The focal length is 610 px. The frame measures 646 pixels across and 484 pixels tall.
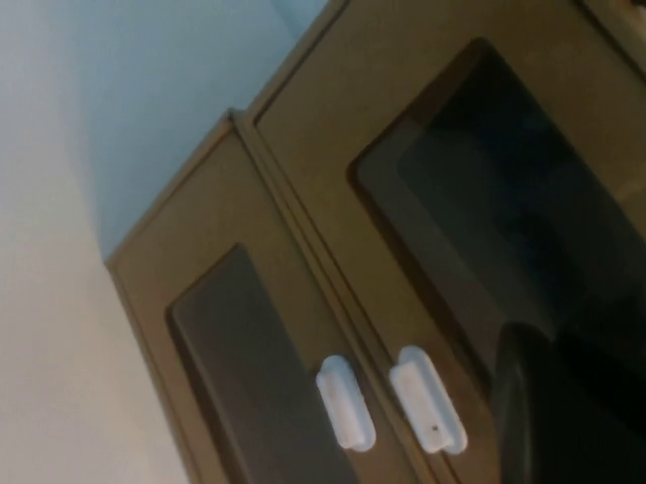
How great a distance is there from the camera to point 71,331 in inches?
13.25

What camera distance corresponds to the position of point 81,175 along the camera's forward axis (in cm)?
39.6

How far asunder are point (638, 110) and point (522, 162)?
36mm

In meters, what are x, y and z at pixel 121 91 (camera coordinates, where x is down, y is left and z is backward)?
(-0.119, 0.145, -0.460)

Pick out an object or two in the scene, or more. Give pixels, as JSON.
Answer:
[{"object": "dark window", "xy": [485, 202]}]

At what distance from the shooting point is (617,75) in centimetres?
17.8

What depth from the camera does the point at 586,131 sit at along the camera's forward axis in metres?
0.186

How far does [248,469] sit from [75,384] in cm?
10.2

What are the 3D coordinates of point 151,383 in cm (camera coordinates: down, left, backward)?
(7.7, 9.3, -34.9)

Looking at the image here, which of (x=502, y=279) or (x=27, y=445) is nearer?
(x=502, y=279)

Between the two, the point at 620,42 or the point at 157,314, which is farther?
the point at 157,314

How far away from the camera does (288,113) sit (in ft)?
0.859

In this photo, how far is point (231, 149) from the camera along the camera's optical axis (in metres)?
0.289

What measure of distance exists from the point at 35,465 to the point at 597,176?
26.7 centimetres

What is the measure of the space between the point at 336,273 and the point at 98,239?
0.193 metres

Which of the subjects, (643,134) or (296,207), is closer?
(643,134)

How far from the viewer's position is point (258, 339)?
0.284 metres

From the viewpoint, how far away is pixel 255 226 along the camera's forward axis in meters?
0.280
